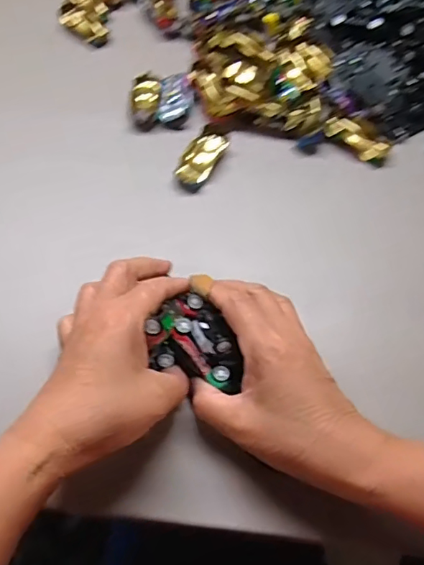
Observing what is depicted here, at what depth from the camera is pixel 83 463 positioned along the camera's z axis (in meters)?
0.261

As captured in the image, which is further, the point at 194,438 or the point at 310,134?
the point at 310,134

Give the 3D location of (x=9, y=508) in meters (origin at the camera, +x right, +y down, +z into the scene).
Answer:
(-0.095, 0.106, 0.234)

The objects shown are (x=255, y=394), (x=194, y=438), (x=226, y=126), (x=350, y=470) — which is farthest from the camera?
(x=226, y=126)

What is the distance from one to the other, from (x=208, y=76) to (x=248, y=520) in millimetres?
401

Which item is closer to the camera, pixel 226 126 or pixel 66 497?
pixel 66 497

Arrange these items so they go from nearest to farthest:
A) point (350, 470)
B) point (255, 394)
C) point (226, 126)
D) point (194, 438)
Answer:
point (350, 470) → point (255, 394) → point (194, 438) → point (226, 126)

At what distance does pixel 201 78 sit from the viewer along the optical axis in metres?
0.508

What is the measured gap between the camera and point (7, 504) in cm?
23.4

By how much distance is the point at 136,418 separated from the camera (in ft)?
0.917

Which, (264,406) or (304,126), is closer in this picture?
(264,406)

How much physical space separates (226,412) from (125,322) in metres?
0.080

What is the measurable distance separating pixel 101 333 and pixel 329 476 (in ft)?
0.478

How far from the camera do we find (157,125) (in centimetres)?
48.4

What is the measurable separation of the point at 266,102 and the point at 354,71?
9.2 centimetres

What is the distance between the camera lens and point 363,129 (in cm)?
48.7

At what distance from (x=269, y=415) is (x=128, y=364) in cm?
8.4

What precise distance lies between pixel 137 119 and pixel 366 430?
34.3cm

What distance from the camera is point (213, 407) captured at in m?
0.311

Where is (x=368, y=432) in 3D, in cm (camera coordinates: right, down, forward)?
(8.6, 8.3, 28.6)

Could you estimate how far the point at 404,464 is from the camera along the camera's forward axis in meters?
0.268

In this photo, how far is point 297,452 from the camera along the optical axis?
11.01 inches

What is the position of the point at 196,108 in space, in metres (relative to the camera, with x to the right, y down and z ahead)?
(-0.015, -0.167, 0.494)
